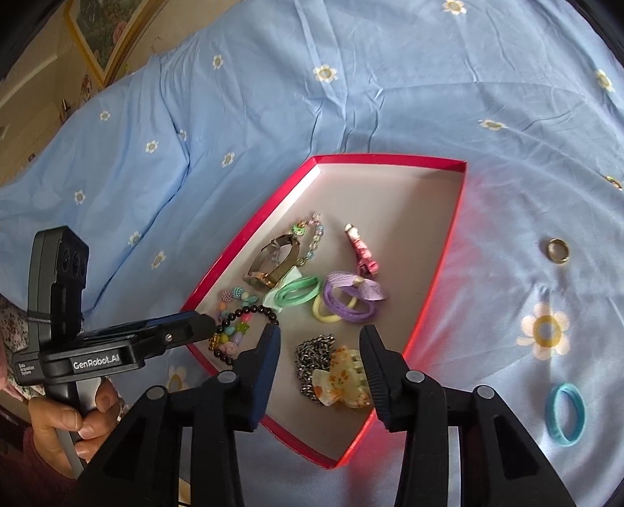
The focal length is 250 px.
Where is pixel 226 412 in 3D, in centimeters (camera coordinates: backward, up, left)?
(-6.1, -4.9, 2.7)

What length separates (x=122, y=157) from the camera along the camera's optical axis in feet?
1.98

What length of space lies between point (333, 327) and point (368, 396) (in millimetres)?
69

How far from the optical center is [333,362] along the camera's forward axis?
142 millimetres

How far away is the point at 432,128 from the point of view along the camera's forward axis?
30.4 cm

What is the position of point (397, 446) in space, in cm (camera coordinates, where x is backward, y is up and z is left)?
(-10.3, -10.9, -4.8)

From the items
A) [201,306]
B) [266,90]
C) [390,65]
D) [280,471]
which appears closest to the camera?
[280,471]

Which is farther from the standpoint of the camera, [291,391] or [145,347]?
[291,391]

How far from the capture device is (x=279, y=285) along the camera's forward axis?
0.21 m

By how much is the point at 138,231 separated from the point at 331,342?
67.4 cm

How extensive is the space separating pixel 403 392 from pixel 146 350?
142mm

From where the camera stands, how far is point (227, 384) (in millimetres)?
72

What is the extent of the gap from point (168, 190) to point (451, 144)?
0.74 m

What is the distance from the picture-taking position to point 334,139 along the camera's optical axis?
0.42 m

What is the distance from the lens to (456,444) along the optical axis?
0.09m

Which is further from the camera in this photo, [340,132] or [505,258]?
[340,132]

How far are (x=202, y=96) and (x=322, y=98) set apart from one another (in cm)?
39.8

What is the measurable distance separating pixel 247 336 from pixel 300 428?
0.10 meters

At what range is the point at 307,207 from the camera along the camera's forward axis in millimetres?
302

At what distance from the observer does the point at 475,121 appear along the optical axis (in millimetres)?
276

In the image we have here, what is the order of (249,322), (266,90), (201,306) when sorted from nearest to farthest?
(249,322) < (201,306) < (266,90)

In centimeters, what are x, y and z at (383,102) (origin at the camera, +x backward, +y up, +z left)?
(-38.5, 28.3, -13.0)

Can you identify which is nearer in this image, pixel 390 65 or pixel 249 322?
pixel 249 322
